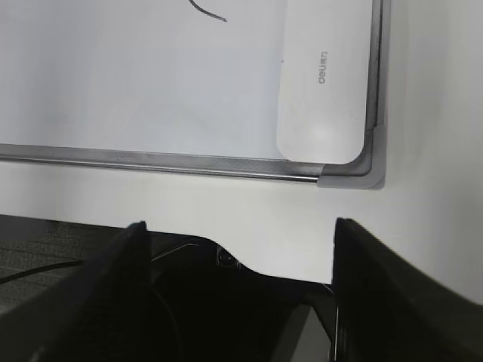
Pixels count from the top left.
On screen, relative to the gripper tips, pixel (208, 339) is lower.
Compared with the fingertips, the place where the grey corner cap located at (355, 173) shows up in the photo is higher.
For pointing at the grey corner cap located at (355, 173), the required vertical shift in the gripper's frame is down.
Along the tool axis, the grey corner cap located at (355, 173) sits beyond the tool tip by 5.3 inches.
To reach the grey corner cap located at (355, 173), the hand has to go right.
